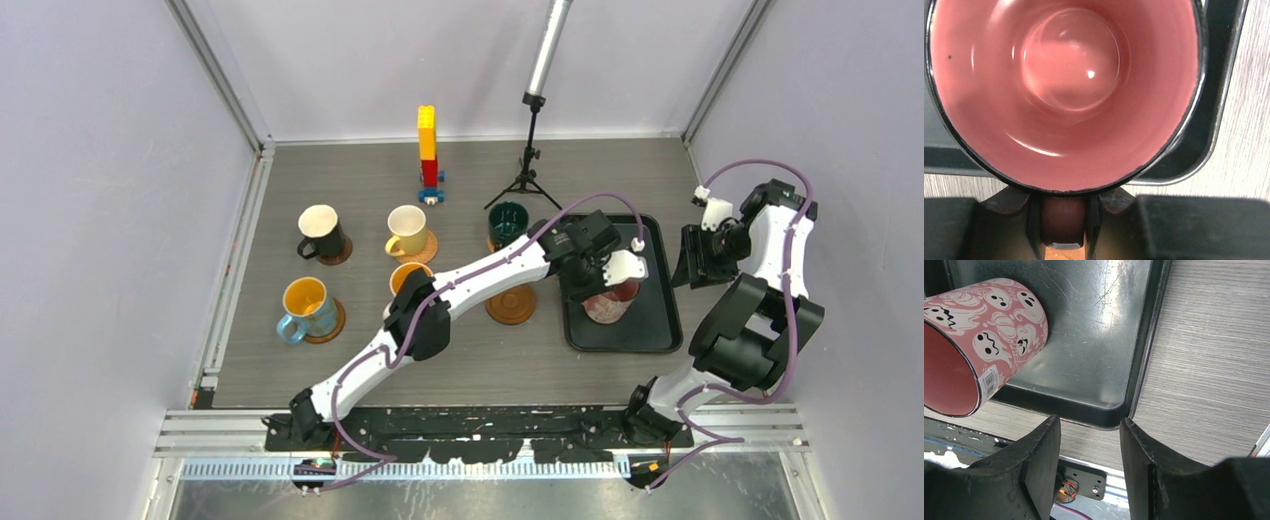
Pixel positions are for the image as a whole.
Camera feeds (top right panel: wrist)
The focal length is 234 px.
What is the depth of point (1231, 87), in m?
0.183
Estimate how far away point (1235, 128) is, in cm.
19.2
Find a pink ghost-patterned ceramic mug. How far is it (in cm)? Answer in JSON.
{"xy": [1066, 92], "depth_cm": 12.3}
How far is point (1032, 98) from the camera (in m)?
0.120
